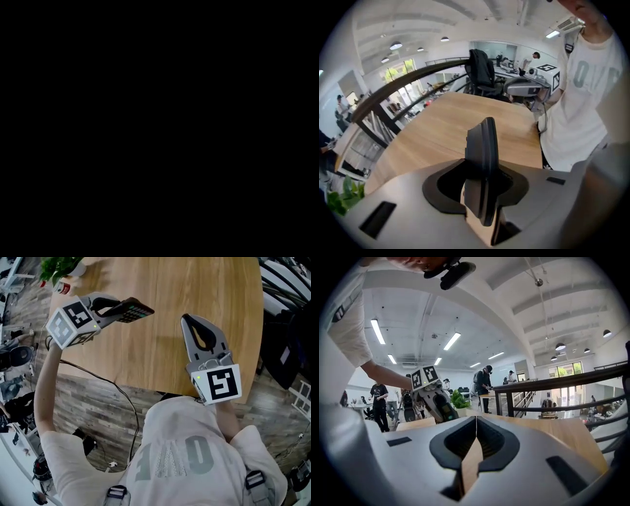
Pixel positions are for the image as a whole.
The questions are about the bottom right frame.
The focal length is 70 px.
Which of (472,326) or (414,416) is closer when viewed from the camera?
(414,416)

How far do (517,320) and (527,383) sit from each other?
3.88 metres

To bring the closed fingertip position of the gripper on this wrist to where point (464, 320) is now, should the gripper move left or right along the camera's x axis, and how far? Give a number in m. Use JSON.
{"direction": "left", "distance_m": 0.463}

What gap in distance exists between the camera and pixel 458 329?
3005 mm

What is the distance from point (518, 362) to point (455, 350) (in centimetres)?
465.4

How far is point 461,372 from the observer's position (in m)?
6.90

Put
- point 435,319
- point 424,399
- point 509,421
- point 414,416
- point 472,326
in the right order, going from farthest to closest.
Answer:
point 472,326 → point 435,319 → point 414,416 → point 509,421 → point 424,399

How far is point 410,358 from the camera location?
4054 mm

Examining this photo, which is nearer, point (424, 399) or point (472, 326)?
point (424, 399)

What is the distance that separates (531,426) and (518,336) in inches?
91.15

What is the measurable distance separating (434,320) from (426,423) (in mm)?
3382

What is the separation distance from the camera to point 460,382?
21.895ft

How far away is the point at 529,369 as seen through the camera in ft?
15.39

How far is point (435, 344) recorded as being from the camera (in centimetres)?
368.8

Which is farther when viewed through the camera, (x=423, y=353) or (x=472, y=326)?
(x=423, y=353)

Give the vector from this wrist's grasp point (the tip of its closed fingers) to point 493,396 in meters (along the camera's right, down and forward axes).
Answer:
(0.447, 0.356, 1.708)

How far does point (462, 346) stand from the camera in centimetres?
452.5

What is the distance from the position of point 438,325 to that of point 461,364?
171.69 inches

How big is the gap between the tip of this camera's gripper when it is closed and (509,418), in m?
0.58

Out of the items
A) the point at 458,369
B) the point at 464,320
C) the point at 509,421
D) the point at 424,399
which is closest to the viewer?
the point at 424,399

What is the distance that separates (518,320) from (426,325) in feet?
13.46

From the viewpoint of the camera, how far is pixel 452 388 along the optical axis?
6.29m

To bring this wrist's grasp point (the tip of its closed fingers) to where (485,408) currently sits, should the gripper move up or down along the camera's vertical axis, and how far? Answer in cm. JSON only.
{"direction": "down", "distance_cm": 84.9}

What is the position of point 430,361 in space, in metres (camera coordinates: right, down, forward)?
(-3.661, -1.587, 5.217)

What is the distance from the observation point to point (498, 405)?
30.94 inches

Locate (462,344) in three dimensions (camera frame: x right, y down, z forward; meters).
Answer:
(-0.899, -2.297, 4.318)

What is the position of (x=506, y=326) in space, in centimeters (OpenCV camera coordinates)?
(62.3, -113.2, 126.3)
